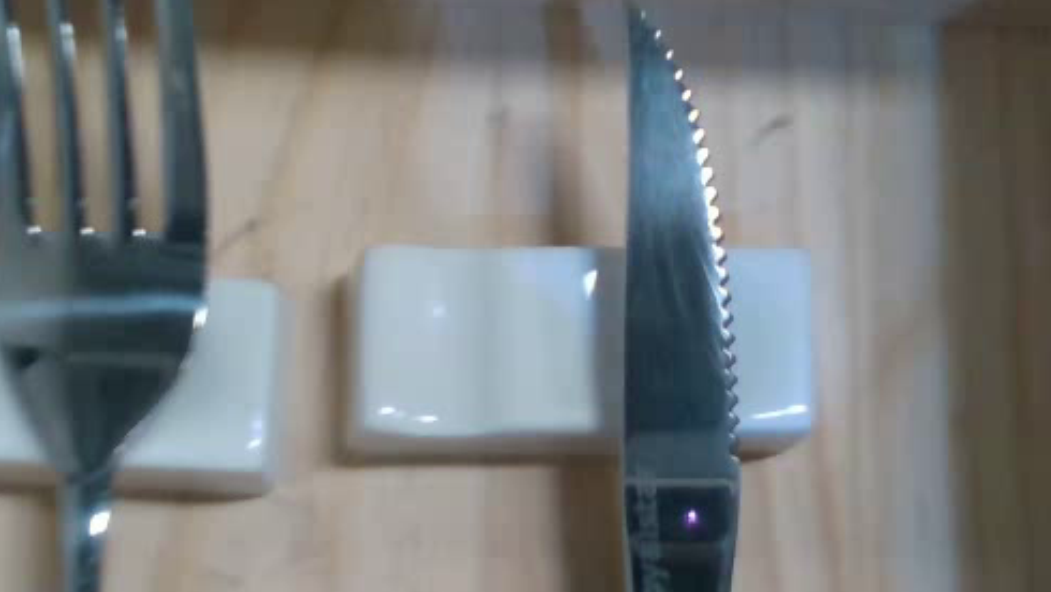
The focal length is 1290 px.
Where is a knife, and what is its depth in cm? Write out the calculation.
Pixel: (674, 344)
Edges: (625, 339), (734, 339)
Apparent size = 734 - 625 = 109 px
Real size ~ 1.5 cm
Depth = focal length * real size / apparent size = 1290 * 1.5 / 109 = 17.8 cm
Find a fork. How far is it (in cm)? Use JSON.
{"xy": [89, 299], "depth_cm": 19.0}
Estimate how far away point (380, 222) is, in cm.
22.2
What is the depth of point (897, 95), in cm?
23.4
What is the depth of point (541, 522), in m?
0.214
